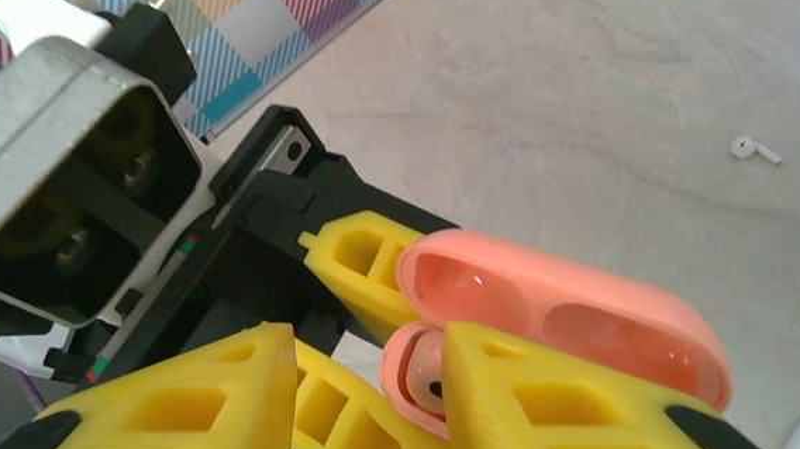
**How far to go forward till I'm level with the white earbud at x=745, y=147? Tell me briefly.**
About 306 millimeters, forward only.

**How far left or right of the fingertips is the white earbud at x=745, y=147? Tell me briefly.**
291 millimeters right, more or less.

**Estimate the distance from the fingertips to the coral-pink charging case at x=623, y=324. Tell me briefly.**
It's 44 millimeters.

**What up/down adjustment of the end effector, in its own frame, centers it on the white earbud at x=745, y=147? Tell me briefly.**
You'd move 114 millimeters down.

